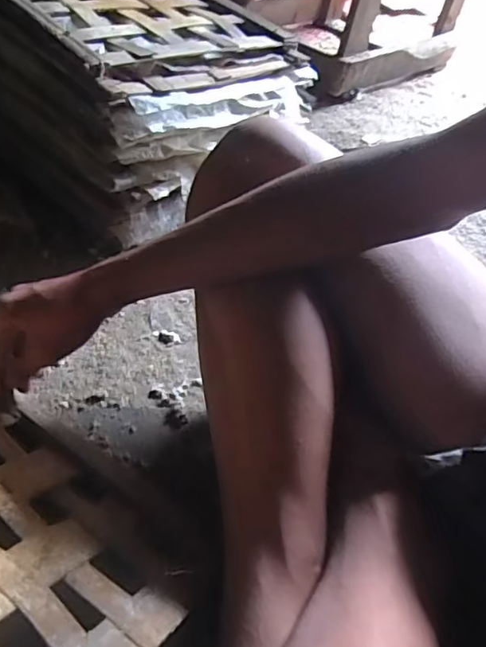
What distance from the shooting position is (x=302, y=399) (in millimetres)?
387

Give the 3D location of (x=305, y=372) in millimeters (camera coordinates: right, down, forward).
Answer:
(43, 33, 394)

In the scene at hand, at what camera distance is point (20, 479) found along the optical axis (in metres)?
0.396

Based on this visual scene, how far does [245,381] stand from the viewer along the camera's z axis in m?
0.406

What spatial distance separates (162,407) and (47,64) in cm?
40.7

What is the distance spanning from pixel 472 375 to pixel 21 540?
0.313 metres

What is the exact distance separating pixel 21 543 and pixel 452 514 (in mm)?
276

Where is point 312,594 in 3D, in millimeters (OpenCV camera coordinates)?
(41, 163, 347)

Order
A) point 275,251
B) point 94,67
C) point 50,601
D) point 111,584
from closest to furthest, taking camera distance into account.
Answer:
point 50,601 < point 111,584 < point 275,251 < point 94,67

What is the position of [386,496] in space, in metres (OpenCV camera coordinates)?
(0.092, 0.112, 0.371)

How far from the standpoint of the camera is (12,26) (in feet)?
2.003

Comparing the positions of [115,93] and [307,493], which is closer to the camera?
[307,493]

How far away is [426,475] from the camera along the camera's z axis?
0.387 m

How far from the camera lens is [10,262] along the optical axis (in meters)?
0.632

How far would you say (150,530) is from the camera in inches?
16.28

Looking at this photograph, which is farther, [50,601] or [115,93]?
[115,93]

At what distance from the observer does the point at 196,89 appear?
617 millimetres

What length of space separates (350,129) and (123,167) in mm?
598

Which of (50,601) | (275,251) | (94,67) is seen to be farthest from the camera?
(94,67)

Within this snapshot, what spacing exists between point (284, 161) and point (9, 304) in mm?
255

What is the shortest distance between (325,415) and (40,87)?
0.519 metres

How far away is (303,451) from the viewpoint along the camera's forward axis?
0.377 metres

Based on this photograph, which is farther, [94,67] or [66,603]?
[94,67]
